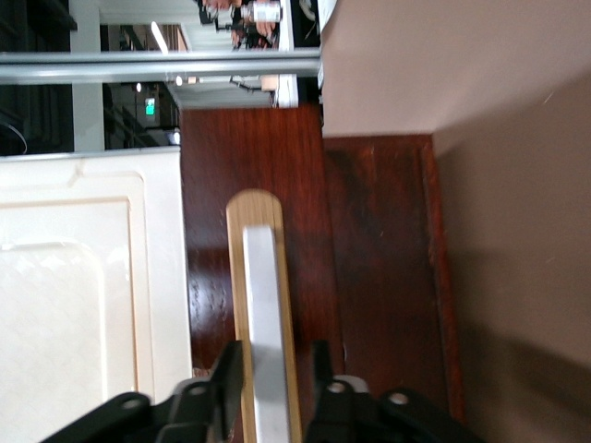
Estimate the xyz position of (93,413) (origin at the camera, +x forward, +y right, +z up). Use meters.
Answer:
(0.101, -0.058, -0.053)

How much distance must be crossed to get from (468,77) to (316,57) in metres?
0.603

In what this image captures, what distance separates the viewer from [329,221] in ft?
0.650

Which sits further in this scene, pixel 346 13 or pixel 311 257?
pixel 346 13

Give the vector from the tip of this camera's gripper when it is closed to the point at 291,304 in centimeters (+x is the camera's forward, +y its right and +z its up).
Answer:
(1.3, 0.9, 1.4)

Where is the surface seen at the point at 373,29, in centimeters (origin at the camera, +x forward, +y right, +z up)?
(41.4, 8.7, 22.9)

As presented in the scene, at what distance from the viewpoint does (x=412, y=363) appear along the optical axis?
0.926ft

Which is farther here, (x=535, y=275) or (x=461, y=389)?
(x=461, y=389)

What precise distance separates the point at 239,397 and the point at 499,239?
17.7 centimetres

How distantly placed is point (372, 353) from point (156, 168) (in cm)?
22.2

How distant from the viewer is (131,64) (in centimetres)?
74.8

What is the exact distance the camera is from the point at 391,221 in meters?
0.288

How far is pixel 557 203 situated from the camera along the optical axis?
0.573 ft

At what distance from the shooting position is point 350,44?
1.664 ft

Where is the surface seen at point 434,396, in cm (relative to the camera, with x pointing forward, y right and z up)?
(28.2, 10.8, -13.5)

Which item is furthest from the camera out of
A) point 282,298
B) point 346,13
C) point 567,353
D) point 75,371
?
point 346,13

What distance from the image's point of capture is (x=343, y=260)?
0.928 ft

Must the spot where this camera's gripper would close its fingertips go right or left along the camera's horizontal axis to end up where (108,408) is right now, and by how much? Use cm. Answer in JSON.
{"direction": "left", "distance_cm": 4.3}

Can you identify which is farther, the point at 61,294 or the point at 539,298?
the point at 61,294

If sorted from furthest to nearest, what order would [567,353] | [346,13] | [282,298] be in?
[346,13] → [567,353] → [282,298]

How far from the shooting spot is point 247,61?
76.1 cm

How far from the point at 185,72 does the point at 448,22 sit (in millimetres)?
634

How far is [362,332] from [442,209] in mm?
117

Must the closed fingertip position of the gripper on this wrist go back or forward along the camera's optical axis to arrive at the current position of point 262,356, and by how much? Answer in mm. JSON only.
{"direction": "back", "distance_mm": 26}

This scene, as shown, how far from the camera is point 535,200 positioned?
189 millimetres

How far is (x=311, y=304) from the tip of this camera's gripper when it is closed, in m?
0.027

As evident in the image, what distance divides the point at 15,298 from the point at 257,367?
23.2 centimetres
